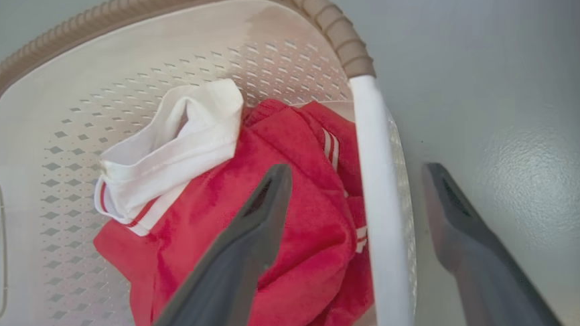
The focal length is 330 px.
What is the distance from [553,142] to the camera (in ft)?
0.635

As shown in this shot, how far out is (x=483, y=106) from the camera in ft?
0.711

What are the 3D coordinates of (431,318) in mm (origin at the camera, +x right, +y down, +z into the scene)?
(101, 112, 225)

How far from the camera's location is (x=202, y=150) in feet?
0.654

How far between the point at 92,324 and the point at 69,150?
0.130 m

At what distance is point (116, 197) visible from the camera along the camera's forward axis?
206mm

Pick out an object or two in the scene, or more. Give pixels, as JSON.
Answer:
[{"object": "handle", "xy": [378, 229]}]

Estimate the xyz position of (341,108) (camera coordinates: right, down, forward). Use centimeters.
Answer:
(3.4, -3.6, 21.0)

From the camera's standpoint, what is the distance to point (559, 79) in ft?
0.630

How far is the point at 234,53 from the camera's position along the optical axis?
0.600 ft

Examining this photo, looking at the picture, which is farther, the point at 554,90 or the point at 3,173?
the point at 3,173

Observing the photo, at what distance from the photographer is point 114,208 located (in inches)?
8.40

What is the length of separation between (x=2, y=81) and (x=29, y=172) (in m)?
0.074

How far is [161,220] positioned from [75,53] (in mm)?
108

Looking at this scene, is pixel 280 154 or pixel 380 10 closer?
pixel 280 154

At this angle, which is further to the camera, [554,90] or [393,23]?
[393,23]

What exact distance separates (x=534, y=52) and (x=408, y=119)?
0.325ft

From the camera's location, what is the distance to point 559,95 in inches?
7.55
